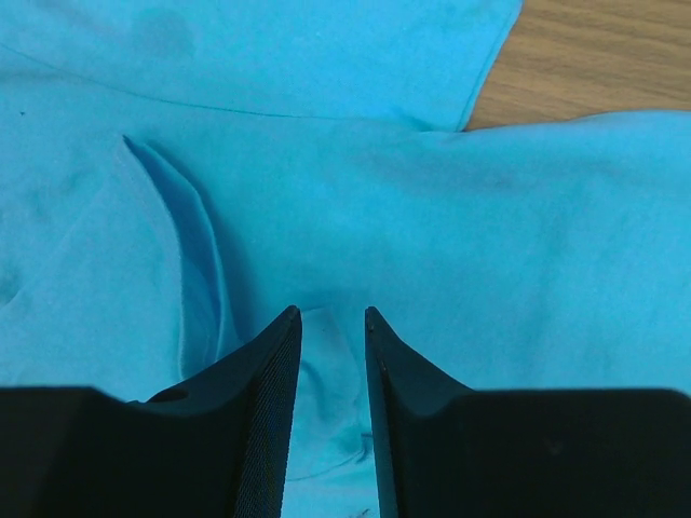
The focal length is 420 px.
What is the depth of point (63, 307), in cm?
19.5
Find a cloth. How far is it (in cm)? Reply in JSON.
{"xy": [411, 62], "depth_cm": 16.4}
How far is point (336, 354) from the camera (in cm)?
18.4
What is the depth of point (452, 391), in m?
0.08
